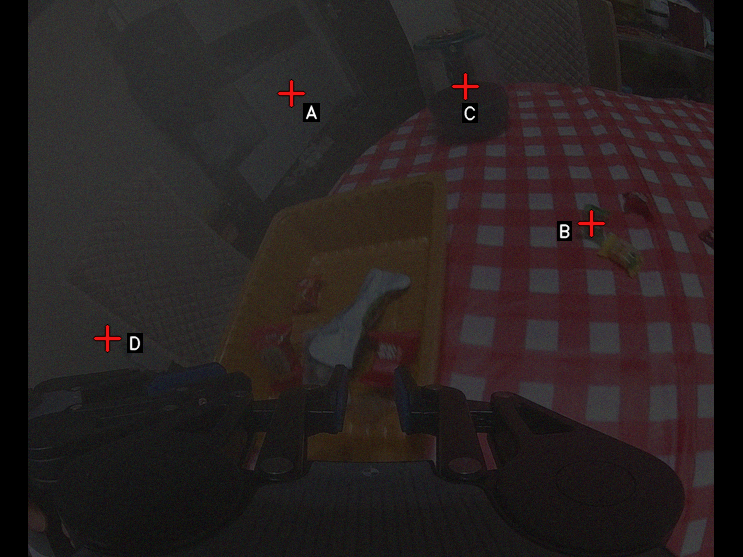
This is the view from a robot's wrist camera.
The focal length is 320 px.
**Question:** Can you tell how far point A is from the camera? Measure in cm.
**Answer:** roughly 214.0 cm

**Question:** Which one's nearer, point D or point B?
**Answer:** point B

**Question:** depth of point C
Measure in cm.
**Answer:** roughly 35.1 cm

